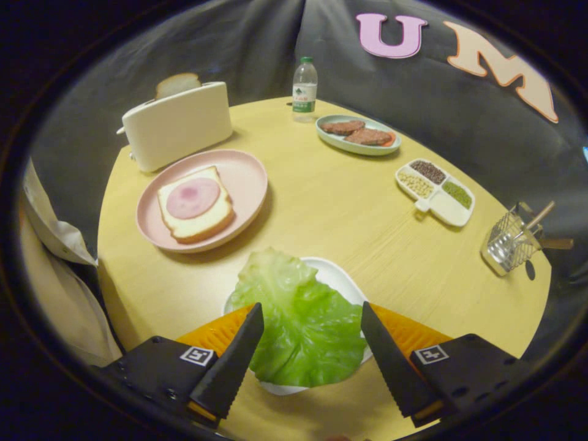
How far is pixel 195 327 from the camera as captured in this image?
0.553 feet

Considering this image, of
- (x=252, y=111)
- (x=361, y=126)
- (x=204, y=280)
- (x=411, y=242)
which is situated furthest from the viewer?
(x=252, y=111)

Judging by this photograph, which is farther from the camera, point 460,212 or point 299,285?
point 460,212

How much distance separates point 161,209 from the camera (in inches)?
9.44

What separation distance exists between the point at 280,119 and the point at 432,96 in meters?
0.46

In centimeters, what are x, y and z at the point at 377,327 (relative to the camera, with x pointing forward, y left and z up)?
(9.7, -4.9, -7.4)

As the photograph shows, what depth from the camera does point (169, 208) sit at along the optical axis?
9.46 inches

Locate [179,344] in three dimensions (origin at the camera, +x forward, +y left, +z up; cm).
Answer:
(6.8, 6.0, -6.8)

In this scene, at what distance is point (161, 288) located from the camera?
19.6 centimetres

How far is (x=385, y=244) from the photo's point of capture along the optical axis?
237mm

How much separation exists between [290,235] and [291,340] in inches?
5.78

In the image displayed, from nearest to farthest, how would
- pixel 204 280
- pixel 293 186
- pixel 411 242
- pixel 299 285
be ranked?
1. pixel 299 285
2. pixel 204 280
3. pixel 411 242
4. pixel 293 186

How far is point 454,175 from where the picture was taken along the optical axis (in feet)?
1.14

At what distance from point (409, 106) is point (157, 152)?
69.4cm

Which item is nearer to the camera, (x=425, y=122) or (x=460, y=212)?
(x=460, y=212)

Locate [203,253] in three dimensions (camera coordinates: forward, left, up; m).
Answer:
(0.230, 0.115, -0.046)

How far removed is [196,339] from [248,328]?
0.114 feet

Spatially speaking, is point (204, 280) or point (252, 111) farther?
point (252, 111)

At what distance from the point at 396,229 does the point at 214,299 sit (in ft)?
0.83

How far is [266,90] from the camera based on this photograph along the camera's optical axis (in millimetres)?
781

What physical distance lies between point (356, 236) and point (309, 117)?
1.332 feet

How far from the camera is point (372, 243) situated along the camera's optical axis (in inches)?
9.42

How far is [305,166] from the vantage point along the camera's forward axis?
1.132ft
